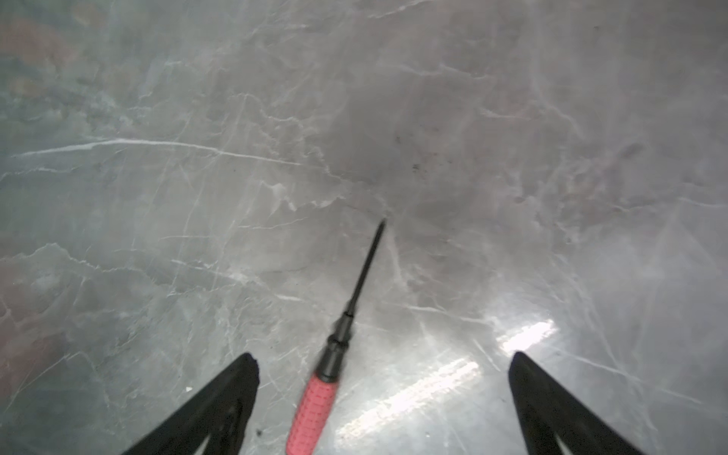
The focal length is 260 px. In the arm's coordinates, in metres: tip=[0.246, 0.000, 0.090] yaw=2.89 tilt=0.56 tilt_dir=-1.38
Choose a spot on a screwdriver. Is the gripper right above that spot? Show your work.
Screwdriver: at (340, 334)
Spot straight below the gripper: (403, 309)
Error right in the picture: about -0.042 m
Error up in the picture: about -0.017 m
Picture right, in the arm's axes = (cos(yaw), sin(yaw)) = (cos(2.89), sin(2.89)) = (-0.969, 0.249)
Picture up, in the arm's axes = (-sin(yaw), cos(yaw)) = (-0.249, -0.969)
Move = error right * picture right + error up * picture up = -0.042 * (-0.969, 0.249) + (-0.017) * (-0.249, -0.969) = (0.045, 0.006) m
Goal = tip + move = (0.246, 0.000) + (0.045, 0.006) = (0.291, 0.006) m
Distance to move = sqrt(0.045^2 + 0.006^2) = 0.045 m
Lined up (within 0.02 m)? 0.045 >= 0.02, so no
